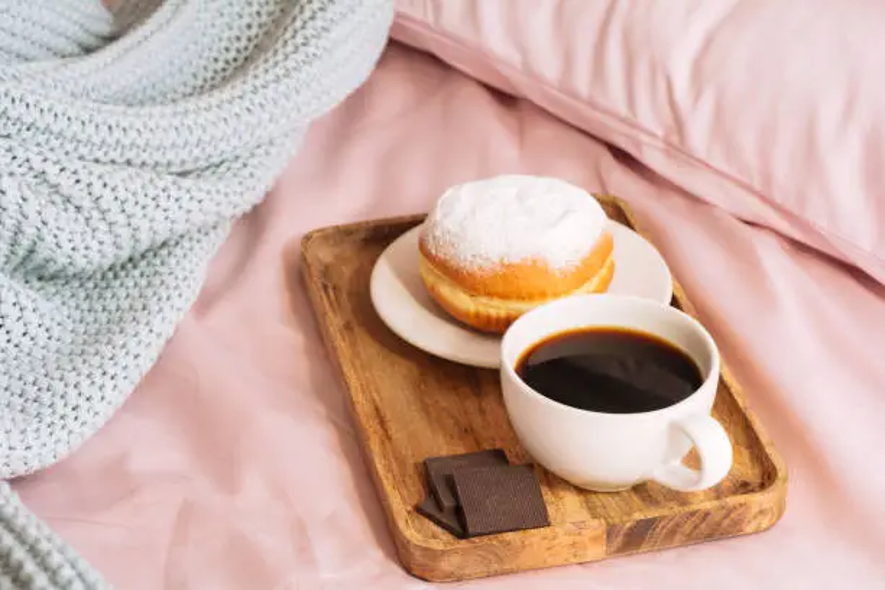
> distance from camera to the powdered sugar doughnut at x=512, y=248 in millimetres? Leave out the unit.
774
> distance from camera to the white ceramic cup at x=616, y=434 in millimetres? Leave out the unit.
684
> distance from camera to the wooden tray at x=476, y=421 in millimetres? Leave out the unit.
759
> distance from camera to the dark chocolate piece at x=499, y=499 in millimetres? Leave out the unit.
703
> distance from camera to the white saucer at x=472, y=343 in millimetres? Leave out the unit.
791
